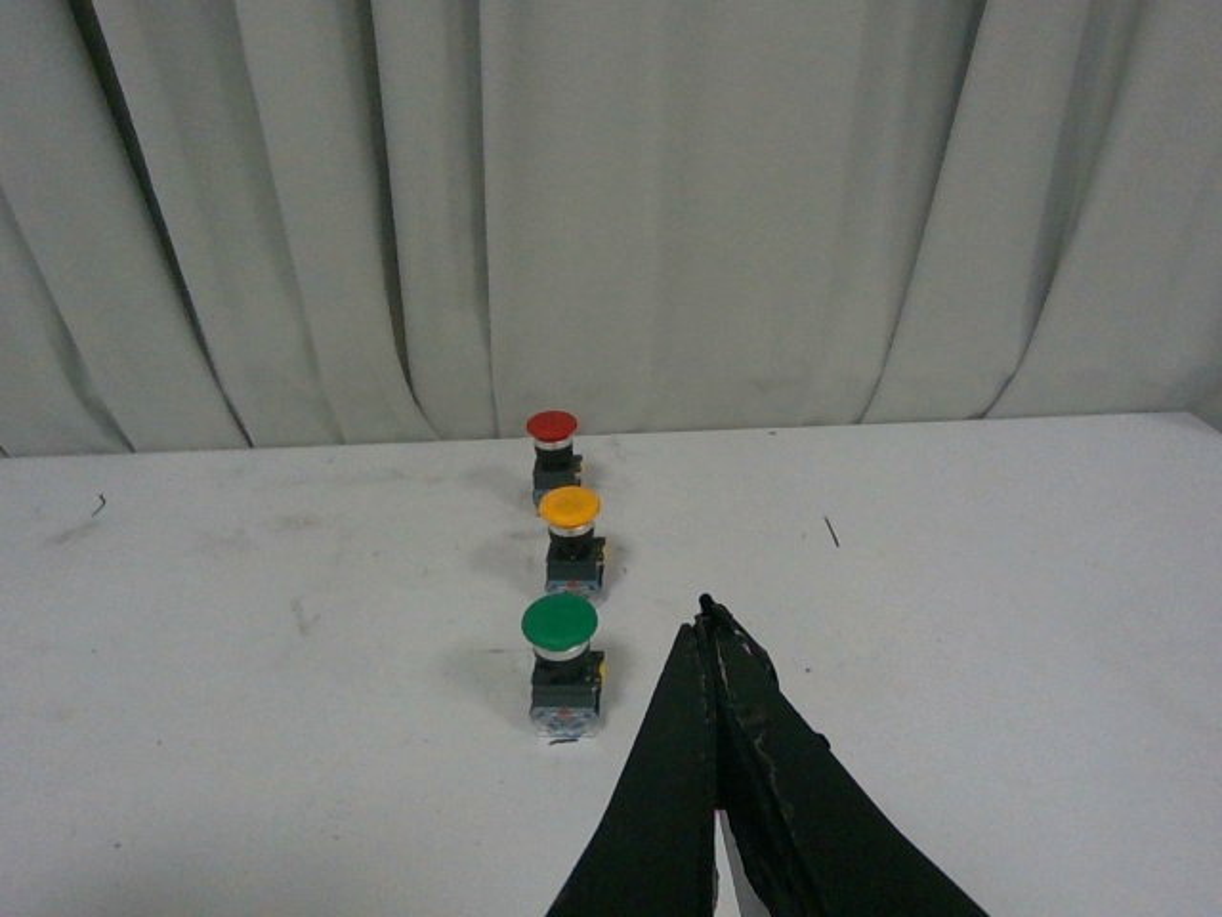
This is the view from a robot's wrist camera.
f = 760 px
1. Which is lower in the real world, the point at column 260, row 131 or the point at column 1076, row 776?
The point at column 1076, row 776
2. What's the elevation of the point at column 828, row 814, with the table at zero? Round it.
28 cm
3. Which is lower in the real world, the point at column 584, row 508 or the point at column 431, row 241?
The point at column 584, row 508
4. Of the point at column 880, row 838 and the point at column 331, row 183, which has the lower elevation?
The point at column 331, row 183
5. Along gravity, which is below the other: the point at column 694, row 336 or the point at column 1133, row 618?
The point at column 1133, row 618
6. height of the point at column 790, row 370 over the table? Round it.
6 cm
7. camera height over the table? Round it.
34 cm
